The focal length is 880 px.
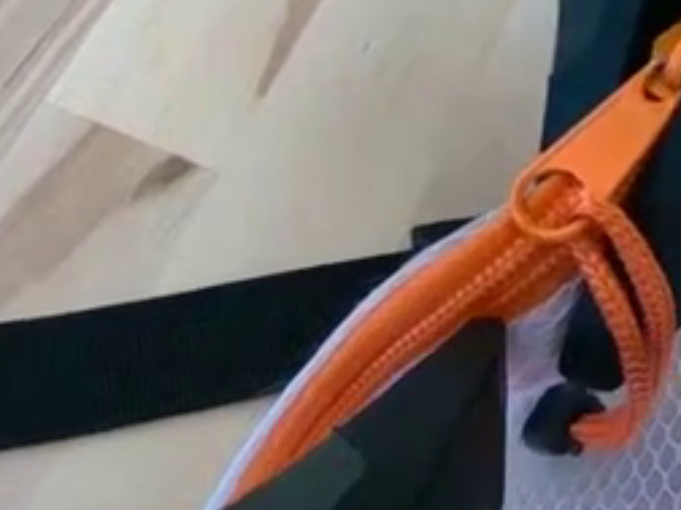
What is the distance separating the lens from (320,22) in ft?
0.726

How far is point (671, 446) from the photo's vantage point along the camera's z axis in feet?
0.443

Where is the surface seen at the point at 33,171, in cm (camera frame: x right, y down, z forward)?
(-6.6, -1.9, 21.3)

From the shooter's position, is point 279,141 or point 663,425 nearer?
point 663,425

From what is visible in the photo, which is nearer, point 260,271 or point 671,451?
point 671,451

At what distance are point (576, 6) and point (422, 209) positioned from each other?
101 millimetres

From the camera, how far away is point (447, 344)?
95mm

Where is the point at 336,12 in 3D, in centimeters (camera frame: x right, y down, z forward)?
(0.0, -6.1, 22.2)

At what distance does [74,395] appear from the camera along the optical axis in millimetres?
196

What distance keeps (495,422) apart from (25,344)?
13.6 cm

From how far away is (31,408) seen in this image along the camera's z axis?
0.196 m

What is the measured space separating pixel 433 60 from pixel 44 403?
114 millimetres

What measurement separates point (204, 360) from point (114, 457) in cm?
2.5

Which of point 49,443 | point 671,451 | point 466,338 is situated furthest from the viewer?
point 49,443

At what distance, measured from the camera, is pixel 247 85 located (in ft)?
0.712

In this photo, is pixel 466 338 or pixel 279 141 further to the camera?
pixel 279 141

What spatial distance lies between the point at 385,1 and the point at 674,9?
12.8 centimetres

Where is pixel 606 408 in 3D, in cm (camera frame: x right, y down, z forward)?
(3.4, 2.0, 11.0)

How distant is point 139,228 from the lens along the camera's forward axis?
0.207m

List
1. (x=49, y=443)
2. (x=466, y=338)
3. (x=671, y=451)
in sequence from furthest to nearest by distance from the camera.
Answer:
(x=49, y=443) > (x=671, y=451) > (x=466, y=338)

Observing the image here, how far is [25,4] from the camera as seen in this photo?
226mm

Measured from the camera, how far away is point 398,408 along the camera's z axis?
8.0cm

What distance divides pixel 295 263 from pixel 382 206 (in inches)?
0.92
